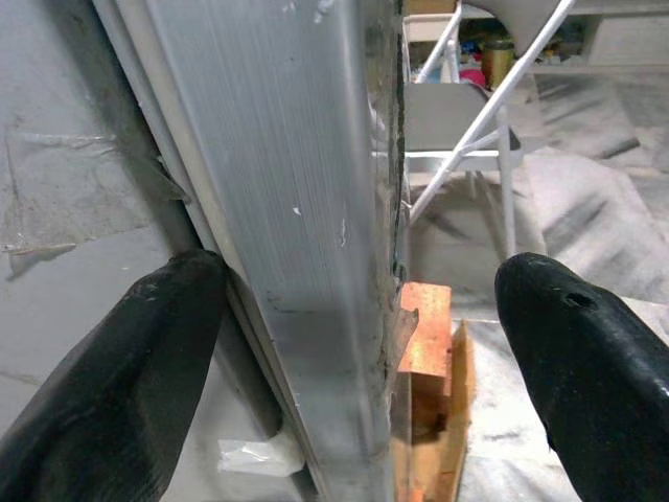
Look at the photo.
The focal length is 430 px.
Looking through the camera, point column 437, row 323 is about 0.797 metres away.
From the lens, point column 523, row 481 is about 0.773 metres away.
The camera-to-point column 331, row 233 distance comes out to 0.085 metres.
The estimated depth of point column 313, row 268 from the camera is 0.092 metres.
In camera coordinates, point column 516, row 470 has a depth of 0.786 metres.
